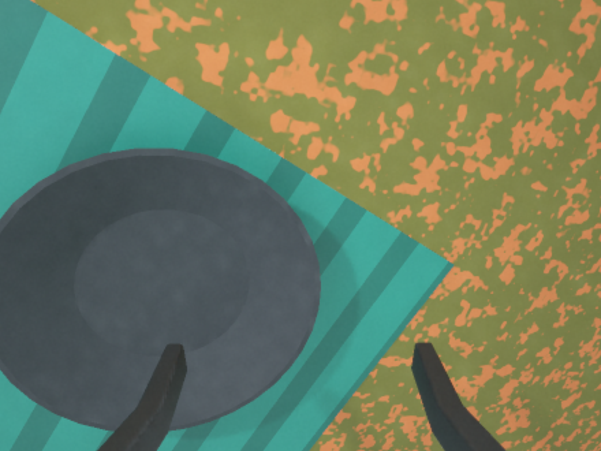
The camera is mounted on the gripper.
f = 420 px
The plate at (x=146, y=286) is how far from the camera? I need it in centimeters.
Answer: 21.1cm
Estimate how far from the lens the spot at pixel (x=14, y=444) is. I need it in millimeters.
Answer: 230mm
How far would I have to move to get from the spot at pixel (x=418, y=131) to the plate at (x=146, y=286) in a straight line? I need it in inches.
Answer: 6.4in
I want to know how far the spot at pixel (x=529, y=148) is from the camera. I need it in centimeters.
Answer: 24.6cm
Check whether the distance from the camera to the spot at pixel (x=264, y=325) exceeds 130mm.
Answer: yes
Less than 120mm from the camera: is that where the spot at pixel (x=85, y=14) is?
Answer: no
